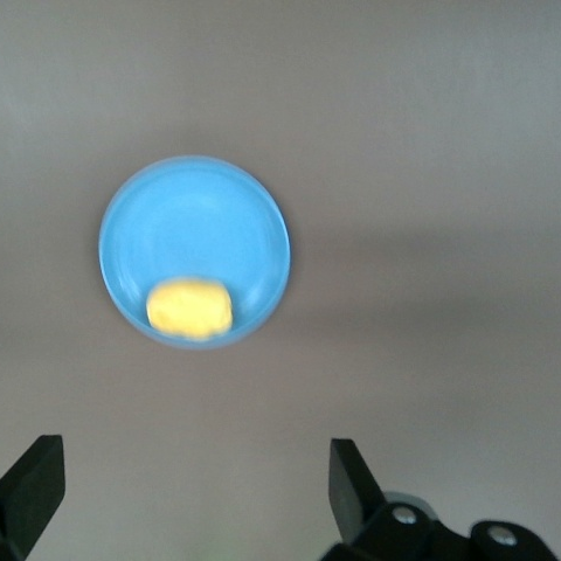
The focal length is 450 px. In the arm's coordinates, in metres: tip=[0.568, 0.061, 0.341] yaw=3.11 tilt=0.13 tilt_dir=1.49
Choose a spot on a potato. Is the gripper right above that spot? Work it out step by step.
Potato: pixel (189, 309)
Spot straight below the gripper: (218, 262)
Error right in the picture ≈ -0.030 m
Error up in the picture ≈ -0.039 m
Picture right, in the arm's axes = (cos(yaw), sin(yaw)) = (cos(3.11), sin(3.11)) = (-1.000, 0.032)
Picture up, in the arm's axes = (-sin(yaw), cos(yaw)) = (-0.032, -1.000)
Move = error right · picture right + error up · picture up = -0.030 · (-1.000, 0.032) + (-0.039) · (-0.032, -1.000) = (0.031, 0.038) m
Target = tip + move = (0.568, 0.061) + (0.031, 0.038) = (0.599, 0.099) m
Distance to move = √(0.031² + 0.038²) = 0.049 m
Lined up (within 0.02 m)? 0.049 ≥ 0.02, so no
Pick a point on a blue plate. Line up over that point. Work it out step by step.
Blue plate: pixel (193, 215)
Spot straight below the gripper: (218, 262)
Error right in the picture ≈ -0.026 m
Error up in the picture ≈ 0.051 m
Picture right, in the arm's axes = (cos(yaw), sin(yaw)) = (cos(3.11), sin(3.11)) = (-1.000, 0.032)
Picture up, in the arm's axes = (-sin(yaw), cos(yaw)) = (-0.032, -1.000)
Move = error right · picture right + error up · picture up = -0.026 · (-1.000, 0.032) + 0.051 · (-0.032, -1.000) = (0.024, -0.052) m
Target = tip + move = (0.568, 0.061) + (0.024, -0.052) = (0.592, 0.009) m
Distance to move = √(0.024² + (-0.052)²) = 0.057 m
Lined up before moving (within 0.02 m)? 0.057 ≥ 0.02, so no
